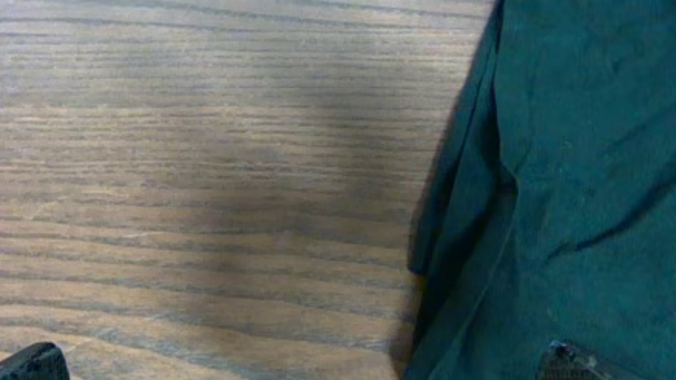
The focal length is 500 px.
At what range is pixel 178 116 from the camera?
0.265 metres

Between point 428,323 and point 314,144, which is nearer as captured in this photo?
point 428,323

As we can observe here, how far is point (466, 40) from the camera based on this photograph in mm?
292

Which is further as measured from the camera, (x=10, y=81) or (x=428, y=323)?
(x=10, y=81)

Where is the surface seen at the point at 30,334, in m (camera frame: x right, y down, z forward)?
(-0.141, 0.066, 0.218)

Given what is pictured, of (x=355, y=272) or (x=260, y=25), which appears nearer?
(x=355, y=272)

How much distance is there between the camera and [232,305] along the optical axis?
22.9cm

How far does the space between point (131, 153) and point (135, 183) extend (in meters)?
0.017

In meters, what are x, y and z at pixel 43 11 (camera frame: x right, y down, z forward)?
(-0.176, -0.107, 0.288)

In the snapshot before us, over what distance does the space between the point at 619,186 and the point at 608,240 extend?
30 millimetres

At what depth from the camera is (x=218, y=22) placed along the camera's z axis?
290 mm

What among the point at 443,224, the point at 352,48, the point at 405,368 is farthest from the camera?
the point at 352,48

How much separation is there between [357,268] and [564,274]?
3.80 inches

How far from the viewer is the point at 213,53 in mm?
281

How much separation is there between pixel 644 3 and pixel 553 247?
0.549 ft

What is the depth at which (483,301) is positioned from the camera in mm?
234

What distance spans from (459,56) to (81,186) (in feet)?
0.709

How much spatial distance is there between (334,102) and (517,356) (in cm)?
15.3

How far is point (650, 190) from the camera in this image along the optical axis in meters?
0.258

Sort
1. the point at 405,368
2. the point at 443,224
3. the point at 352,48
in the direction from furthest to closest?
1. the point at 352,48
2. the point at 443,224
3. the point at 405,368

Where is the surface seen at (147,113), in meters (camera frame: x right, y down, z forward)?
(-0.103, -0.041, 0.265)

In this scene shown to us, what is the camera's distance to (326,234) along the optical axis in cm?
24.5

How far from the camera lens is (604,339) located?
0.231 meters
